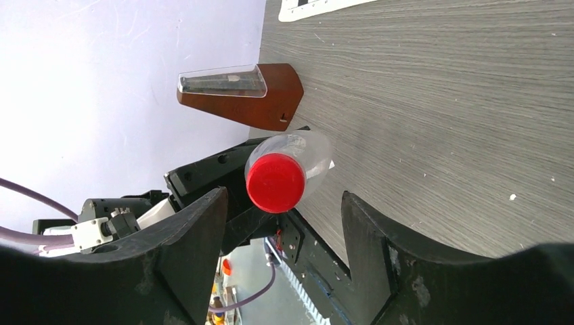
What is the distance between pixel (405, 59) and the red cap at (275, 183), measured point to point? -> ~244 millimeters
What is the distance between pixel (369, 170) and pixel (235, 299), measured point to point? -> ~679 millimeters
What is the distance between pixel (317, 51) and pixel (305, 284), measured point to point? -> ~388 millimeters
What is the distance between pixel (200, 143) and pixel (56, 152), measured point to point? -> ~313 millimeters
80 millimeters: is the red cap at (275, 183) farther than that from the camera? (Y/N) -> Y
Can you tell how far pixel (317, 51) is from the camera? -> ~463 millimeters
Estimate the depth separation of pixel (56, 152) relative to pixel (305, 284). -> ~141 millimeters
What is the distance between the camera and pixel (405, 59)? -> ~316 millimeters
